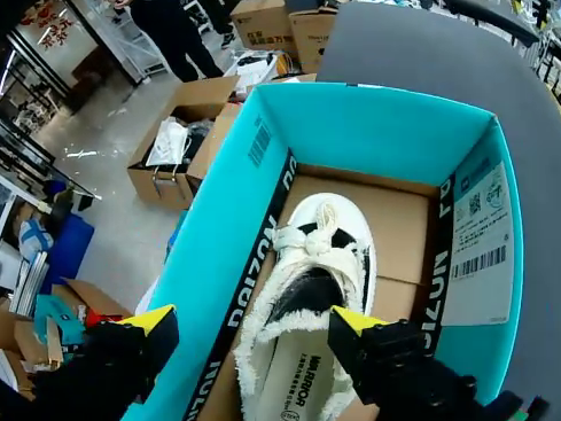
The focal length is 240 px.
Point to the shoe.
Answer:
(304,333)

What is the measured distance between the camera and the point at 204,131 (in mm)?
1175

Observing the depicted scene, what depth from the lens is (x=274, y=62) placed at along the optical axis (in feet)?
4.589

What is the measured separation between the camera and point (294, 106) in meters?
0.206

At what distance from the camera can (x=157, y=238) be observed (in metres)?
1.255

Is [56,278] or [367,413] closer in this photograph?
[367,413]

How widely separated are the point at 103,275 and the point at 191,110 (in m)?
1.193

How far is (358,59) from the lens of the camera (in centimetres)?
41.7

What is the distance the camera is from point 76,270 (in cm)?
127.2

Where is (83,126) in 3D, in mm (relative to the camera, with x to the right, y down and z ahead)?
(-2571, -1180, 2290)

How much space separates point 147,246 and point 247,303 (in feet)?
4.159

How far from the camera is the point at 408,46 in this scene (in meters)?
0.417

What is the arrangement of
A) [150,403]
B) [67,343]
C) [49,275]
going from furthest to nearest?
1. [49,275]
2. [67,343]
3. [150,403]

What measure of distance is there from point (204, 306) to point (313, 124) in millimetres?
188

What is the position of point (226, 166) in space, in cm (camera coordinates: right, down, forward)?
(-4.0, -3.3, 17.6)

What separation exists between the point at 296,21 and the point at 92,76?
107.50 inches

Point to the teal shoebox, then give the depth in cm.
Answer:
(230, 230), 18.8 cm

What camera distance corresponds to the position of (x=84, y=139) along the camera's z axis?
214.5 cm

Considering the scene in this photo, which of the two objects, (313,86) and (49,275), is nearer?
(313,86)
